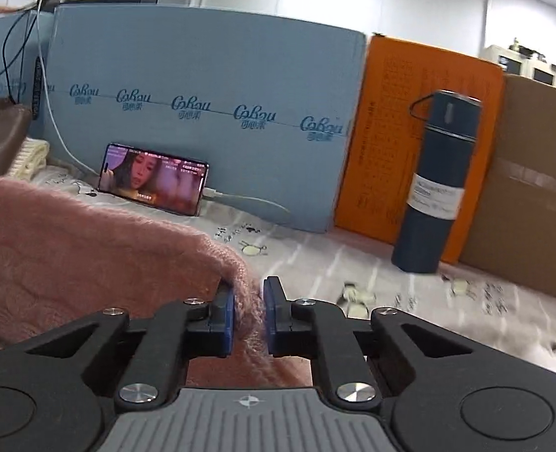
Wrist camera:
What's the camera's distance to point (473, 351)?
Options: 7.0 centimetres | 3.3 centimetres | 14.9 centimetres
7.0 centimetres
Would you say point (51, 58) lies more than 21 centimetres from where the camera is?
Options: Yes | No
Yes
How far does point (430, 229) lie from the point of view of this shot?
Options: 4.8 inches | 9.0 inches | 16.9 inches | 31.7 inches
16.9 inches
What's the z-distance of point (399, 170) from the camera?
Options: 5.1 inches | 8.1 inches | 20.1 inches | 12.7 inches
20.1 inches
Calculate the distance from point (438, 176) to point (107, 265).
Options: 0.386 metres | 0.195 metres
0.386 metres
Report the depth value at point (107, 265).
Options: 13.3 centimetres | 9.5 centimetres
13.3 centimetres
